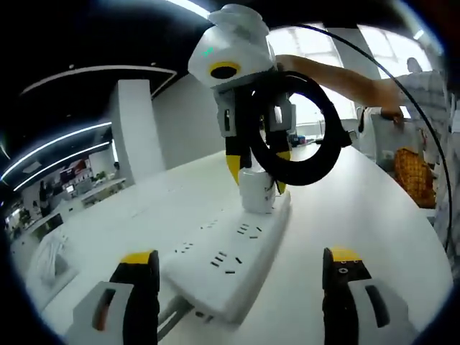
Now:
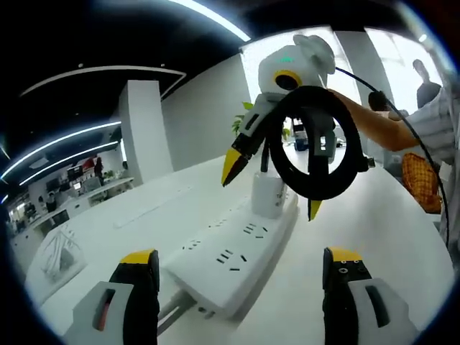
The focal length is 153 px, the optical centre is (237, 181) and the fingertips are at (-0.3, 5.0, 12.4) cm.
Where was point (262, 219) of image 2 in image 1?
[255, 218]
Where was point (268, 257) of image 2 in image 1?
[263, 258]
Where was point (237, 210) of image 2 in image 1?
[229, 210]
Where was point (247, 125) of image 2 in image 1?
[225, 123]
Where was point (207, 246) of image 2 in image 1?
[200, 249]
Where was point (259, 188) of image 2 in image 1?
[247, 185]
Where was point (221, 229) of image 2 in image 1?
[213, 230]
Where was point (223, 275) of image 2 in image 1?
[219, 278]
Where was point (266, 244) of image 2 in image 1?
[260, 244]
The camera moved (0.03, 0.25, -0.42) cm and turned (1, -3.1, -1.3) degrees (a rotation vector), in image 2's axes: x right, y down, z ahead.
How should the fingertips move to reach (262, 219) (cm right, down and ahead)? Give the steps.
In image 1: (255, 218)
Lens distortion: small
Corrected for the turn = (255, 218) rotated by (-1, 3.1, 1.3) degrees = (263, 222)
Shift in y = 222 − 219 = 3 px, too small to triangulate
Depth by eye ≈ 17.1 cm
Right of the camera ≈ 2.9 cm
Down from the camera ≈ 4.4 cm
From the fingertips = (right, down, depth) − fingertips = (2.9, 4.4, 17.1) − (-0.3, 5.0, 12.4) = (3.2, -0.6, 4.7) cm
Between the fingers? no
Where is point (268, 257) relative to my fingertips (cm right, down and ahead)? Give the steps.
In image 1: (263, 258)
Lens distortion: small
Corrected for the turn = (263, 258) rotated by (-1, 3.1, 1.3) degrees = (270, 263)
Shift in y = 263 − 257 = 6 px, too small to triangulate
Depth by eye ≈ 13.4 cm
Right of the camera ≈ 3.0 cm
Down from the camera ≈ 7.4 cm
From the fingertips = (right, down, depth) − fingertips = (3.0, 7.4, 13.4) − (-0.3, 5.0, 12.4) = (3.3, 2.4, 1.0) cm
Between the fingers? no
